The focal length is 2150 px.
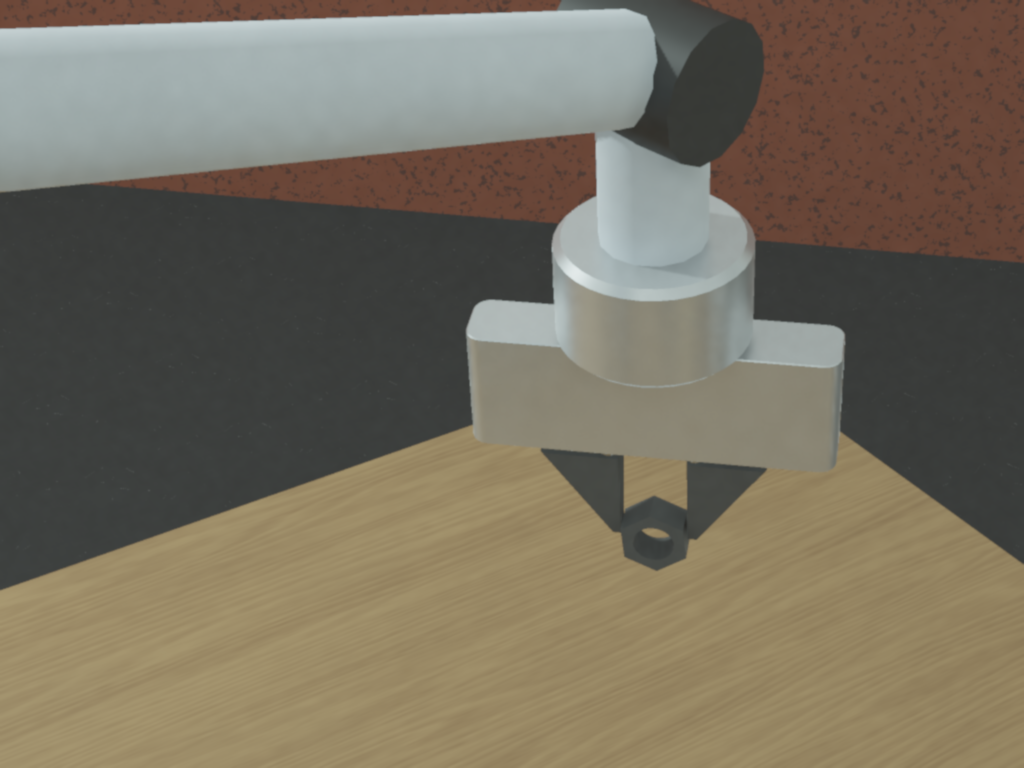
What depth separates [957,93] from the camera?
2.83 m

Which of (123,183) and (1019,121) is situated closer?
(1019,121)

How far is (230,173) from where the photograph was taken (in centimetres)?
300.9

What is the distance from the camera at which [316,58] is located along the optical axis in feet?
1.97

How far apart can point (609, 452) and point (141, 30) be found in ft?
1.08

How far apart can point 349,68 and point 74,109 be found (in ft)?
0.32

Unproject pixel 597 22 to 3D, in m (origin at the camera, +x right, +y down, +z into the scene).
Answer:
(0.028, -0.118, 0.703)

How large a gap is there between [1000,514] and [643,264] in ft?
5.80

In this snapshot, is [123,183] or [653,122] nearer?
[653,122]

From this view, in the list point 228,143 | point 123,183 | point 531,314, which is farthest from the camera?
point 123,183

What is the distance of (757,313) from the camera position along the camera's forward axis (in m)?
2.81

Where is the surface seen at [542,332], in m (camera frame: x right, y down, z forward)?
(0.012, -0.020, 0.820)

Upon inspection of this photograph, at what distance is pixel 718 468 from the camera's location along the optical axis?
84.1 centimetres

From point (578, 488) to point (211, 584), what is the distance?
42.3 cm

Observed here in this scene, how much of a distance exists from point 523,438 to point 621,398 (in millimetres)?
46

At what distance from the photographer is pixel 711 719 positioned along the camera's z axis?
115.0 cm

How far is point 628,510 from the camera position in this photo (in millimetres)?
880

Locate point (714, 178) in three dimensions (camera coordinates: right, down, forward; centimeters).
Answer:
(27.6, -28.0, 293.2)

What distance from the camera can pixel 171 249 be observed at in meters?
2.90

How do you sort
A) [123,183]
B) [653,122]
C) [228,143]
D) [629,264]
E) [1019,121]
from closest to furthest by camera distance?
[228,143]
[653,122]
[629,264]
[1019,121]
[123,183]

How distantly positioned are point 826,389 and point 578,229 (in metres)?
0.11

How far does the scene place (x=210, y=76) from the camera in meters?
0.57
